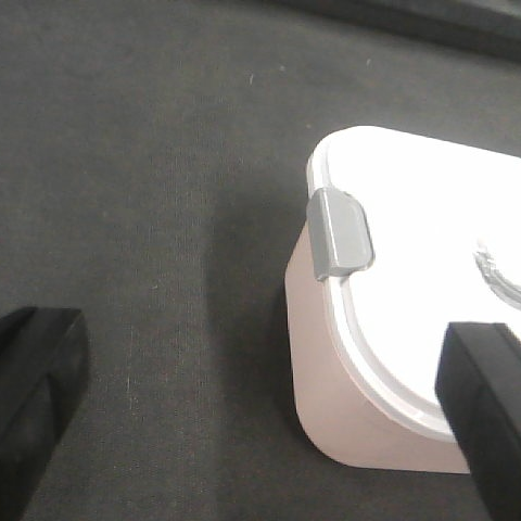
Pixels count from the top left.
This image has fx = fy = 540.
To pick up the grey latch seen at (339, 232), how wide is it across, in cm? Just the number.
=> 3.6
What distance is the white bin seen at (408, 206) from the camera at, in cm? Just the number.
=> 35.4
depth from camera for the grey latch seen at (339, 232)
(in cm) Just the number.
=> 32.2
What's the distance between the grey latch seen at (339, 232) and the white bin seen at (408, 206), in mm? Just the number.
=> 63
